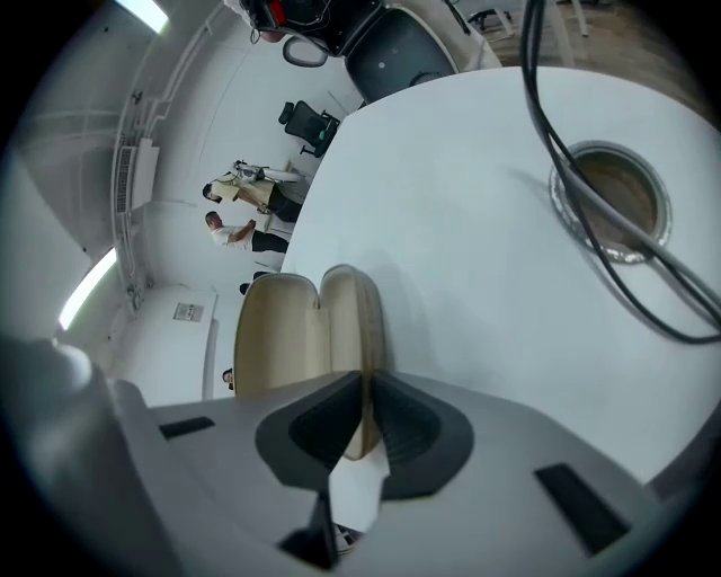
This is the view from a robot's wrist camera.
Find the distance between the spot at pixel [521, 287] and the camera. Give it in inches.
I'd estimate 2.4in.

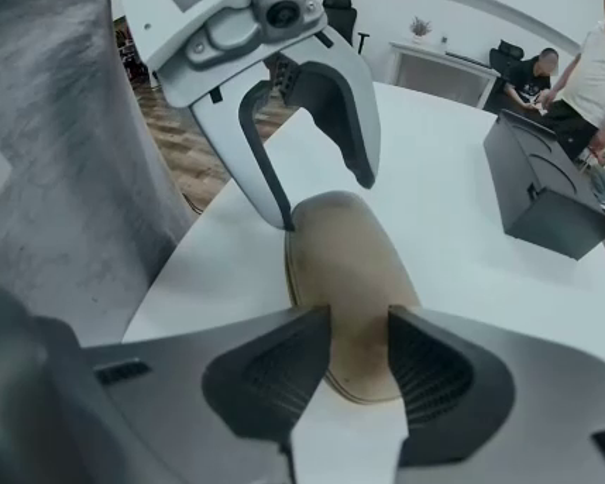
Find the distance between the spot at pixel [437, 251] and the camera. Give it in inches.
I'd estimate 7.5in.

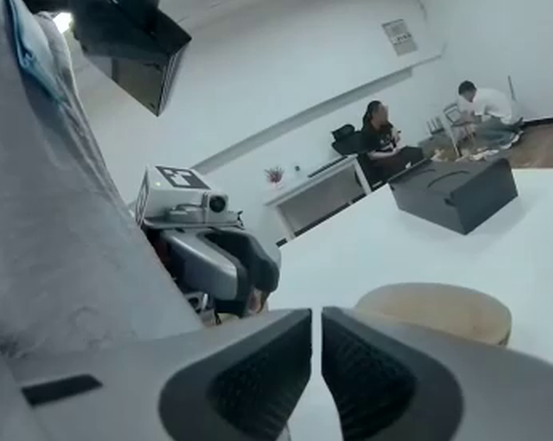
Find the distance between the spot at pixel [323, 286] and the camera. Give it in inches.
I'd estimate 17.1in.

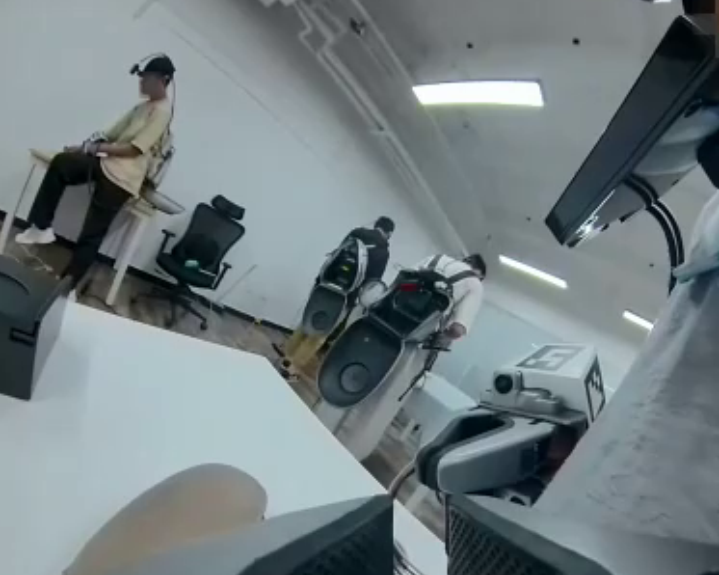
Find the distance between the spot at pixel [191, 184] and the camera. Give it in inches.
I'd estimate 109.2in.

